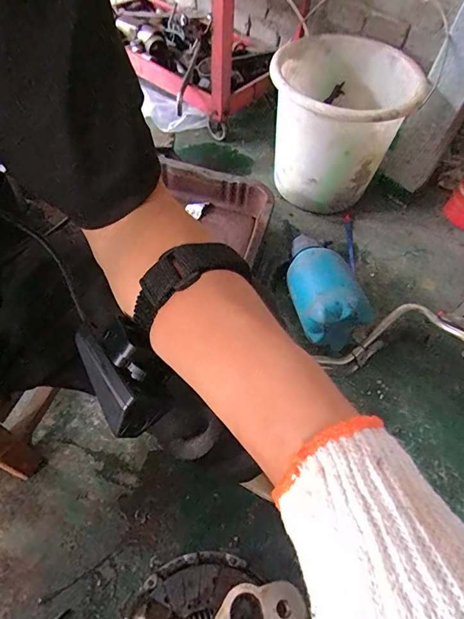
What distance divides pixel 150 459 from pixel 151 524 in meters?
0.10

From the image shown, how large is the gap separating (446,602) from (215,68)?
1075mm

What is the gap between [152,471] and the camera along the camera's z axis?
669 millimetres

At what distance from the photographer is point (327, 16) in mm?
992

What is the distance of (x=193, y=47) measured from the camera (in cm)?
120.0

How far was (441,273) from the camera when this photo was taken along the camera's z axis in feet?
3.11

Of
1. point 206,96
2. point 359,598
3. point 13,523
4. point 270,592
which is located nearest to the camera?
point 359,598

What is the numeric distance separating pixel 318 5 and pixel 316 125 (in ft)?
1.57

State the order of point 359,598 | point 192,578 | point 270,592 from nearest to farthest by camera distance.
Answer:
1. point 359,598
2. point 270,592
3. point 192,578

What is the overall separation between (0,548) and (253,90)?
1.16 metres

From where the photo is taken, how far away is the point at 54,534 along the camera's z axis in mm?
612

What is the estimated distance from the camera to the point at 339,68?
0.91m

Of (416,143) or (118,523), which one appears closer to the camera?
(118,523)

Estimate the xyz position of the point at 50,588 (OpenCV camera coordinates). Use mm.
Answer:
(-263, 405, 571)

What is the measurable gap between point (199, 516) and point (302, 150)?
2.451ft

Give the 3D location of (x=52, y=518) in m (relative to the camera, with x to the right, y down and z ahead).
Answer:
(-0.285, 0.331, 0.624)

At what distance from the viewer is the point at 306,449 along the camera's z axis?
0.383 feet

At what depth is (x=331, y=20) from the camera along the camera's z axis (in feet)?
3.20

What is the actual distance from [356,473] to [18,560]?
68.2cm

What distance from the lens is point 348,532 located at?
0.333 ft

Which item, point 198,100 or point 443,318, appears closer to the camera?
point 443,318

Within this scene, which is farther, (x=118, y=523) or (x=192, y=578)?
(x=118, y=523)

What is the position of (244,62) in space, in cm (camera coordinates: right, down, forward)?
(3.7, -73.9, 117.8)
